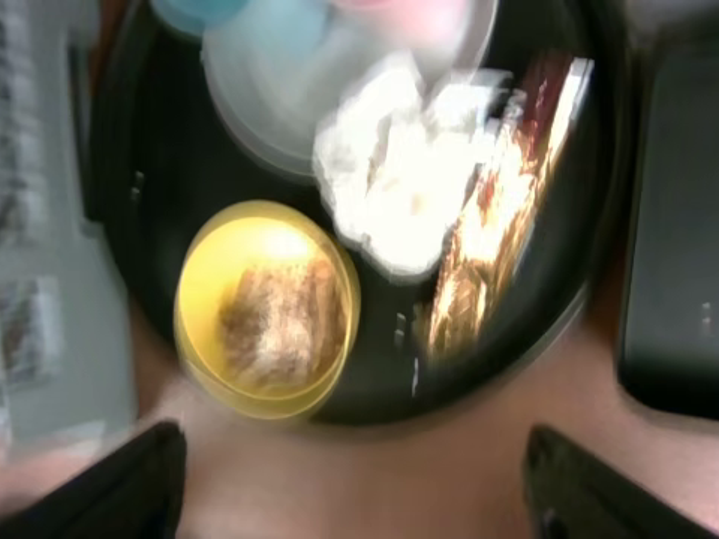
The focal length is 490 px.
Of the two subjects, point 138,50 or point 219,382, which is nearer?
point 219,382

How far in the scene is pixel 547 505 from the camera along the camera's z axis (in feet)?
0.28

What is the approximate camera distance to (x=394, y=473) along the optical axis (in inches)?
13.00

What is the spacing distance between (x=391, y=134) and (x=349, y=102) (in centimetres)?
5.4

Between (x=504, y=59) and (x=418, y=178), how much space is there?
0.09m

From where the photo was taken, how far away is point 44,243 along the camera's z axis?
0.34 meters

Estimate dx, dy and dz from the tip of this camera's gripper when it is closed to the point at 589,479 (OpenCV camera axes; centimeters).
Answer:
(3.5, -0.4, -2.4)

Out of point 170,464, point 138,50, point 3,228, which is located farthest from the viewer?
point 138,50

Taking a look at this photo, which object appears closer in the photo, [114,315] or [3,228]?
[3,228]

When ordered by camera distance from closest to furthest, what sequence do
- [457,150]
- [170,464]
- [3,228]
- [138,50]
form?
[170,464]
[457,150]
[3,228]
[138,50]

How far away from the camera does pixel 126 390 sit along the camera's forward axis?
0.40m

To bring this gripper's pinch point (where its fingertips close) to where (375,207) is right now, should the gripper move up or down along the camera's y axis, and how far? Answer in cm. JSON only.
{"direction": "up", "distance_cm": 6.9}

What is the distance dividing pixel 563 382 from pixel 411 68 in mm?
209

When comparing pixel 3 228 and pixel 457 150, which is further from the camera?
pixel 3 228

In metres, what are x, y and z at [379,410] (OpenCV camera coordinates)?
(0.013, 0.092, 0.317)

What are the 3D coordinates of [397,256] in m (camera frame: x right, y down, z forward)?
(0.022, -0.007, 0.285)

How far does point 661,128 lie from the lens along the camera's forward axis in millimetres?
254

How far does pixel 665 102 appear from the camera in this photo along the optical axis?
0.829 ft

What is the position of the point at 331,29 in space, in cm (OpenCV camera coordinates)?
(-1.8, -15.6, 31.3)

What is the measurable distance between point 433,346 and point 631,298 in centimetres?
11.3

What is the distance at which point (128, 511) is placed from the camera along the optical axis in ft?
0.24

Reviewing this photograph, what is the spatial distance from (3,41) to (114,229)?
0.14 metres

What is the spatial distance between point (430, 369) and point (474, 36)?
19.8cm

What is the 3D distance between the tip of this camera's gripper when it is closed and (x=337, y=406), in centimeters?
24.4

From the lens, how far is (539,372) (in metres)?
0.29

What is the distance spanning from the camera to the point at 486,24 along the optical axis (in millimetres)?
264

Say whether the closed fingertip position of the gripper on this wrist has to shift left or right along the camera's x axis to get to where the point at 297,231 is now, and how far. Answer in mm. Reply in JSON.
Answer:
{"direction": "left", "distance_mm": 39}
